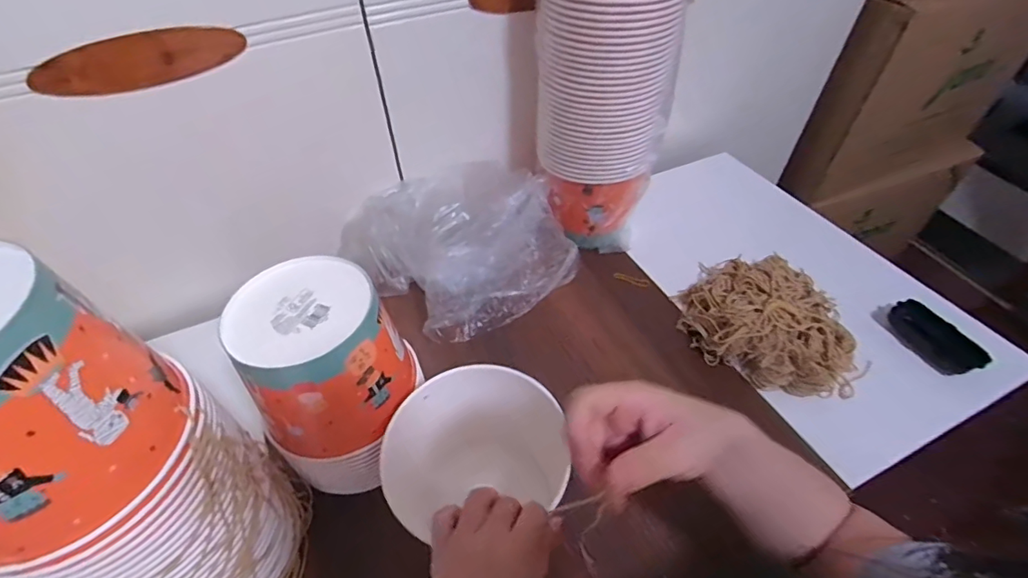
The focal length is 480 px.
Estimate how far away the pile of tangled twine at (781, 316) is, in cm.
63.0
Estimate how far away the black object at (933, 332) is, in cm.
63.2
